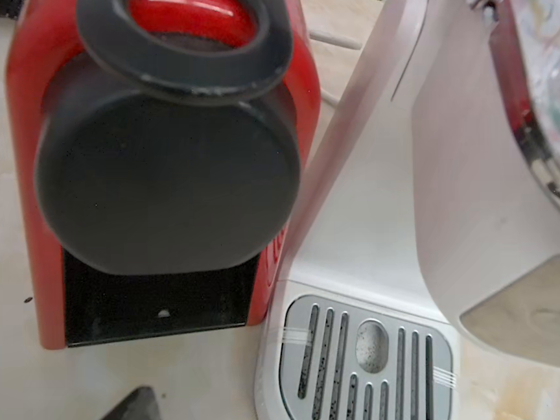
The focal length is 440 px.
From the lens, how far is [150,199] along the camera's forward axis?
0.378 feet

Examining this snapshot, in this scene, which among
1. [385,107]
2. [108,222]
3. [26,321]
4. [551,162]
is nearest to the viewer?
[551,162]

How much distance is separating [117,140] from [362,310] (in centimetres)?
19.1

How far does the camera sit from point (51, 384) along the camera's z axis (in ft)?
0.788

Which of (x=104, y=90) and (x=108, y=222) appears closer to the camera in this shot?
(x=104, y=90)

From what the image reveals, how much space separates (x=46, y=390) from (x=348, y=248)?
154 millimetres

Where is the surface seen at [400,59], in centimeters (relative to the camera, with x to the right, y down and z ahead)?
(4.6, -5.3, 15.5)

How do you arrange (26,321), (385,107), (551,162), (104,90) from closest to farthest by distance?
(551,162), (104,90), (385,107), (26,321)

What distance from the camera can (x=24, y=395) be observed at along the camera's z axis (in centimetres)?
23.6

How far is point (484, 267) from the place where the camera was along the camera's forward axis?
99 mm

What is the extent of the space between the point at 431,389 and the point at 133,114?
0.219 meters

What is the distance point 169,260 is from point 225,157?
37 millimetres

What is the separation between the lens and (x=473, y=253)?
10.1 cm

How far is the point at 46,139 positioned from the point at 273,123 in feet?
0.157

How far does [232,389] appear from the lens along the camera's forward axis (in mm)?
251

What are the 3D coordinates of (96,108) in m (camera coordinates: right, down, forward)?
(-0.036, -0.020, 0.098)

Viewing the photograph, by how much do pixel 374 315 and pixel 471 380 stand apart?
0.084m

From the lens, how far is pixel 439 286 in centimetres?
11.8

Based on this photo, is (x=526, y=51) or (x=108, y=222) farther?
(x=108, y=222)

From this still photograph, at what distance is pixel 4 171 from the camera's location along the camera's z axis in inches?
11.41

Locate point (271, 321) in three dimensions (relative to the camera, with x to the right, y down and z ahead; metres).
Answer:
(-0.002, 0.057, 0.253)

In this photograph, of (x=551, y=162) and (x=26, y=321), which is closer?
(x=551, y=162)

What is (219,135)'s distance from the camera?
0.105 metres
